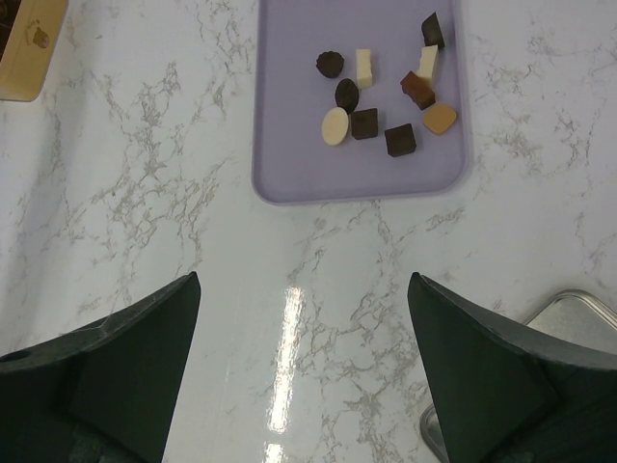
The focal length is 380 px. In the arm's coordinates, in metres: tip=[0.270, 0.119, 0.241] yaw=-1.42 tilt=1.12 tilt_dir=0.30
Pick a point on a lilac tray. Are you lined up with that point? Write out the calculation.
Lilac tray: pixel (299, 169)
Spot straight below the gripper: (376, 306)
Gap right in the picture ≈ -0.075 m
Gap up in the picture ≈ 0.147 m
Picture right, in the arm's axes = (cos(yaw), sin(yaw)) = (cos(-1.42), sin(-1.42)) = (0.150, -0.989)
Picture up, in the arm's axes = (-sin(yaw), cos(yaw)) = (0.989, 0.150)
Move = gap right * picture right + gap up * picture up = -0.075 * (0.150, -0.989) + 0.147 * (0.989, 0.150) = (0.134, 0.096) m
Target = tip + move = (0.270, 0.119) + (0.134, 0.096) = (0.404, 0.215) m
Length of the move = sqrt(0.134^2 + 0.096^2) = 0.165 m
Lined up (within 0.02 m)? 0.165 >= 0.02, so no
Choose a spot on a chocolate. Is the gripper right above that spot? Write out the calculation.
Chocolate: pixel (399, 137)
Spot straight below the gripper: (376, 306)
Gap right in the picture ≈ 0.033 m
Gap up in the picture ≈ 0.159 m
Picture right, in the arm's axes = (cos(yaw), sin(yaw)) = (cos(-1.42), sin(-1.42)) = (0.150, -0.989)
Picture up, in the arm's axes = (-sin(yaw), cos(yaw)) = (0.989, 0.150)
Move = gap right * picture right + gap up * picture up = 0.033 * (0.150, -0.989) + 0.159 * (0.989, 0.150) = (0.162, -0.009) m
Target = tip + move = (0.270, 0.119) + (0.162, -0.009) = (0.432, 0.110) m
Length of the move = sqrt(0.162^2 + (-0.009)^2) = 0.162 m
Lined up (within 0.02 m)? 0.162 >= 0.02, so no
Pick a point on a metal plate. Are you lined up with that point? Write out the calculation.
Metal plate: pixel (575, 317)
Spot straight below the gripper: (376, 306)
Gap right in the picture ≈ 0.163 m
Gap up in the picture ≈ -0.014 m
Picture right, in the arm's axes = (cos(yaw), sin(yaw)) = (cos(-1.42), sin(-1.42)) = (0.150, -0.989)
Picture up, in the arm's axes = (-sin(yaw), cos(yaw)) = (0.989, 0.150)
Move = gap right * picture right + gap up * picture up = 0.163 * (0.150, -0.989) + (-0.014) * (0.989, 0.150) = (0.011, -0.163) m
Target = tip + move = (0.270, 0.119) + (0.011, -0.163) = (0.281, -0.044) m
Length of the move = sqrt(0.011^2 + (-0.163)^2) = 0.163 m
Lined up (within 0.02 m)? 0.163 >= 0.02, so no
